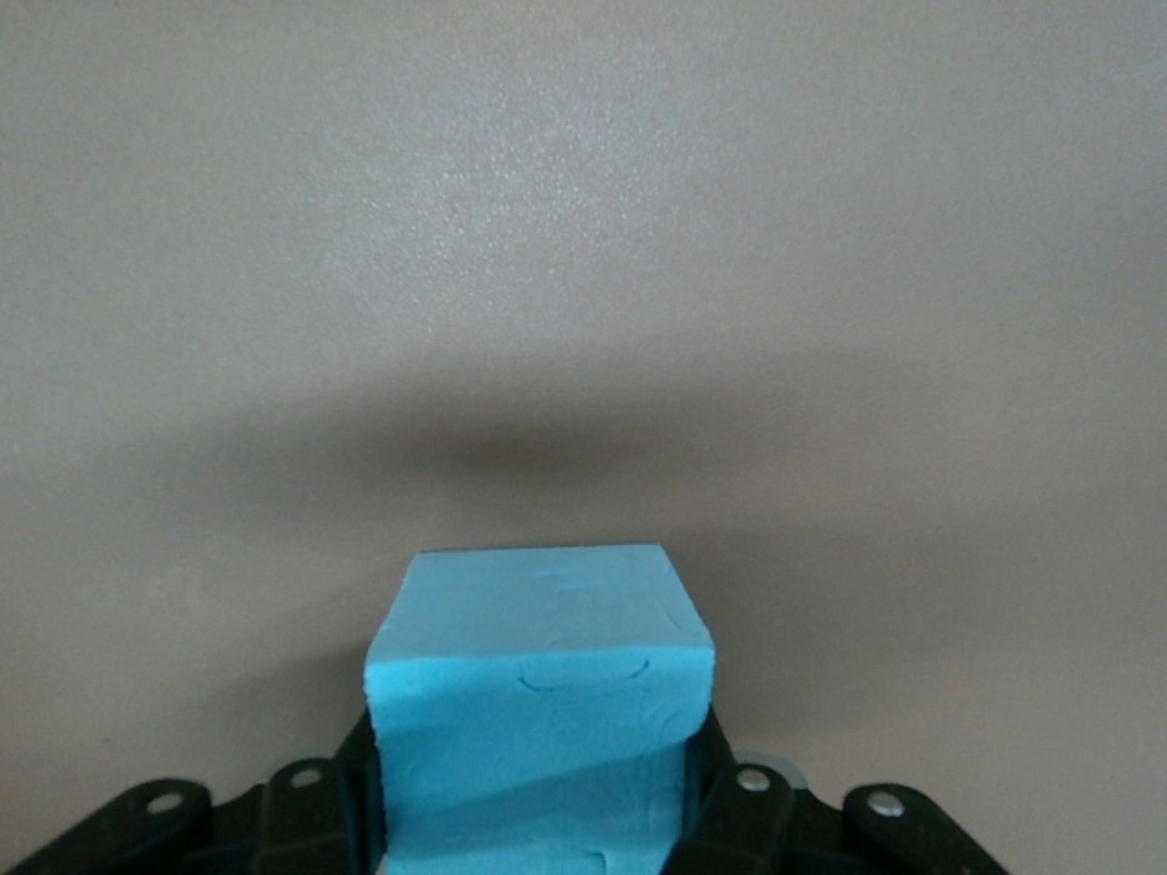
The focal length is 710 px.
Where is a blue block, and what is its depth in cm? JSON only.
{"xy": [540, 679], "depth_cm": 12.3}
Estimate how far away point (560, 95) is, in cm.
15.9
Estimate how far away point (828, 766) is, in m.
0.200
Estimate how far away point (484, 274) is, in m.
0.165
